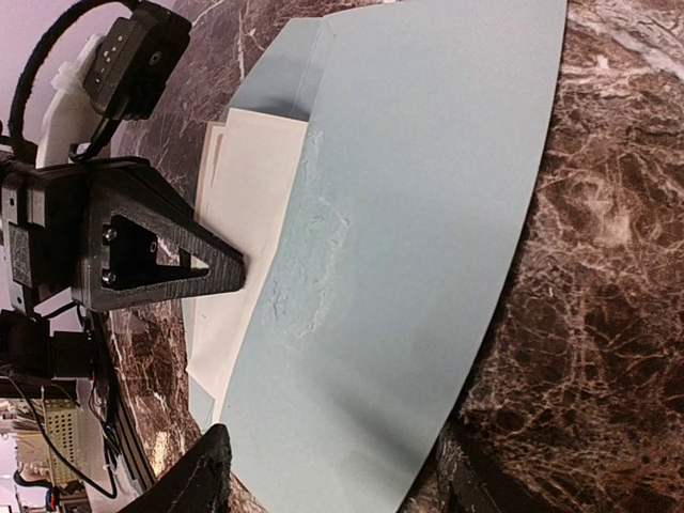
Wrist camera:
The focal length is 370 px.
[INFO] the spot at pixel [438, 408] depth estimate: 4 inches
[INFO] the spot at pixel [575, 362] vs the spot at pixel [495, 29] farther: the spot at pixel [495, 29]
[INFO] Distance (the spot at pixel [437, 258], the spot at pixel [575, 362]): 2 inches
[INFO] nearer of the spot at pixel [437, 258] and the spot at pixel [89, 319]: the spot at pixel [437, 258]
